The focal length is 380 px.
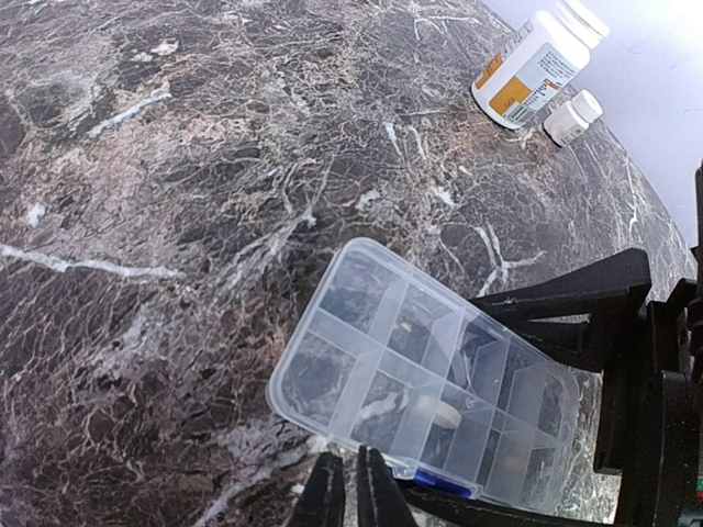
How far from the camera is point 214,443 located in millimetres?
102

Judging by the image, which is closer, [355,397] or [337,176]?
[355,397]

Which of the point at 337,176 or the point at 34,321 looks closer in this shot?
the point at 34,321

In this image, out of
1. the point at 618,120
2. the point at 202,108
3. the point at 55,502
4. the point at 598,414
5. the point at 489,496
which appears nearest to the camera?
the point at 55,502

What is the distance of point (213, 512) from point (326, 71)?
211 mm

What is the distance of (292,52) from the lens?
191 millimetres

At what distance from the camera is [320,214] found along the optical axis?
152 mm

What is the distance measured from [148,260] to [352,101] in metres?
0.134

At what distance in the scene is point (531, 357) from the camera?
0.143 meters

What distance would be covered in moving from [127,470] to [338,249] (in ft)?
0.358

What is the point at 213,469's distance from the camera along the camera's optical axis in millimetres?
98

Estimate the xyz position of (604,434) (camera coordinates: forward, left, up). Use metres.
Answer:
(0.118, -0.108, -0.070)

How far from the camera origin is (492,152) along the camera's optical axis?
0.743 feet

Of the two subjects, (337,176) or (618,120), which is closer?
(337,176)

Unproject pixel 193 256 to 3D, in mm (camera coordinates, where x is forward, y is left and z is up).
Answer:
(124, 51, 3)

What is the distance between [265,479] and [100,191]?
11.5 centimetres

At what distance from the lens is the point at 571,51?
18.1 centimetres

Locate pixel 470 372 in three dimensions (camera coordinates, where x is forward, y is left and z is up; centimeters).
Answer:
(14.0, -5.1, -4.3)

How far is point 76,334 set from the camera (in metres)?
0.097

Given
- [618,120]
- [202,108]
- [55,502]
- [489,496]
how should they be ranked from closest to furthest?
[55,502] → [489,496] → [202,108] → [618,120]

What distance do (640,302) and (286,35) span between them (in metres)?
0.226

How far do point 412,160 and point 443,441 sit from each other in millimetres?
135

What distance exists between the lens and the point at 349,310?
13.4 centimetres
